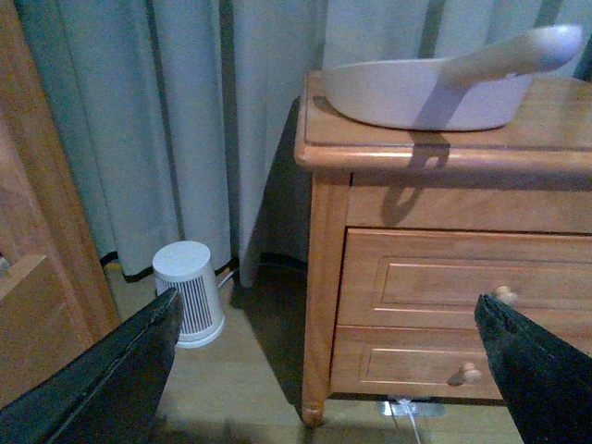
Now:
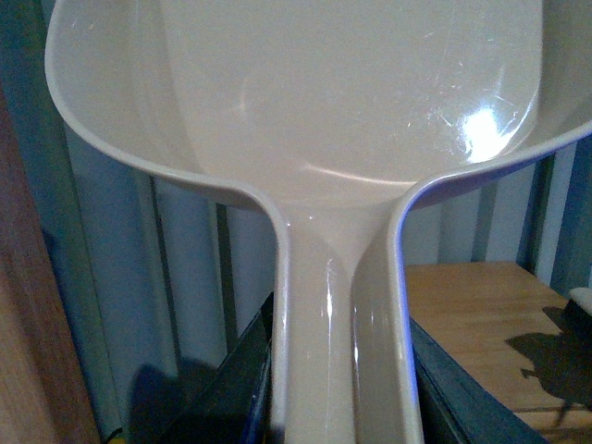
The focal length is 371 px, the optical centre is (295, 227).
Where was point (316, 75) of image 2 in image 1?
out of view
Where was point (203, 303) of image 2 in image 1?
[209, 164]
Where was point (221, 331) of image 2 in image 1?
[226, 195]
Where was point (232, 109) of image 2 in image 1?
out of view
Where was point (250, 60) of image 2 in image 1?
out of view
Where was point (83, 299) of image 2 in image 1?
[84, 152]
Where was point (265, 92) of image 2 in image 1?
out of view
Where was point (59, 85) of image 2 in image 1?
out of view
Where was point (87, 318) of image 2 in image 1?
[89, 173]
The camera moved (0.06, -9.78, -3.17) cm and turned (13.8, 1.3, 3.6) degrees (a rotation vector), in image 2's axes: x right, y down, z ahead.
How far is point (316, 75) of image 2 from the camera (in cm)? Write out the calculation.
Match in image 1: out of view, so can't triangulate
Estimated depth: about 17.7 cm
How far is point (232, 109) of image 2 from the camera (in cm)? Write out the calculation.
Match in image 1: out of view, so can't triangulate
Estimated depth: about 18.1 cm
